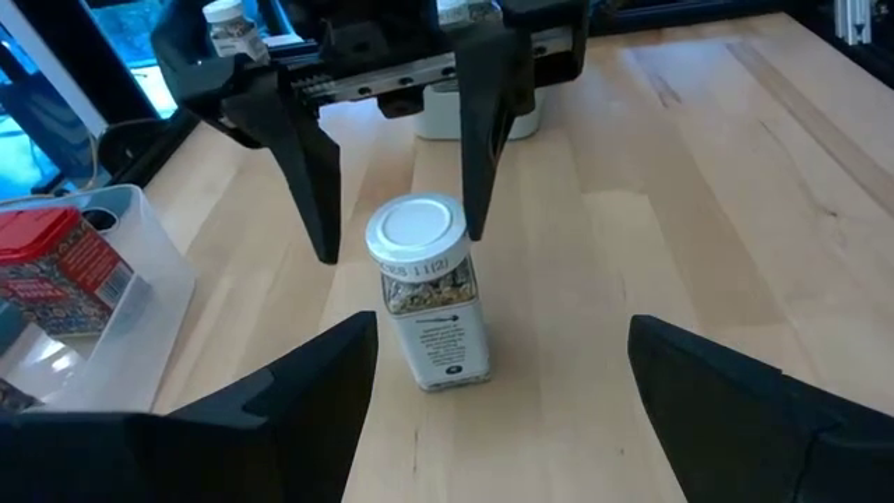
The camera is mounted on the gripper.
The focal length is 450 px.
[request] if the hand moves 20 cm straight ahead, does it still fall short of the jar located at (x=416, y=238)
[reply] no
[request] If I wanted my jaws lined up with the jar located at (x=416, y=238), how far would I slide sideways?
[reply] 2.5 cm left
